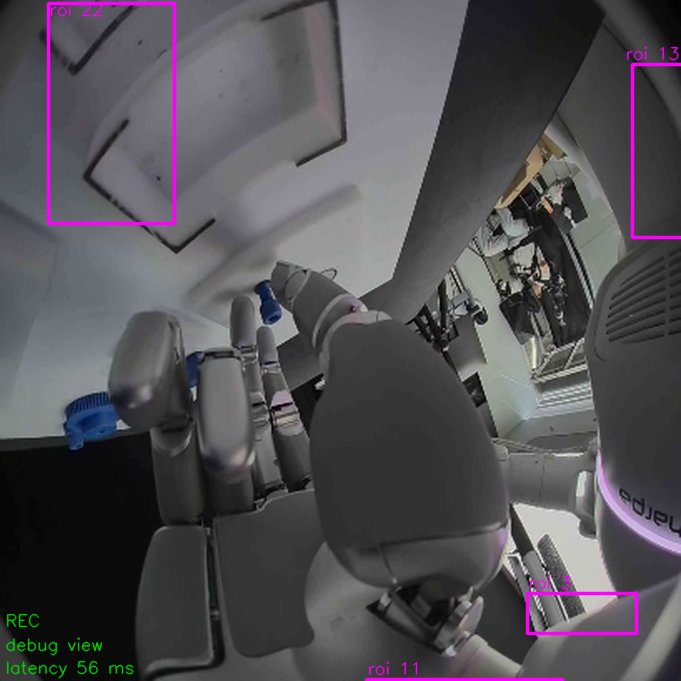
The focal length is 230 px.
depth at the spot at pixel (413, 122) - 9 centimetres
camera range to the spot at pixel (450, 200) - 18 centimetres
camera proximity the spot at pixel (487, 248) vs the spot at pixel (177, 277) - the spot at pixel (177, 277)
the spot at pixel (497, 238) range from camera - 193 centimetres
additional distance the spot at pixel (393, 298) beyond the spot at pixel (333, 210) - 25 centimetres
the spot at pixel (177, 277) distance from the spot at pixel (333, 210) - 9 centimetres
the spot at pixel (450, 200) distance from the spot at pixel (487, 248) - 240 centimetres
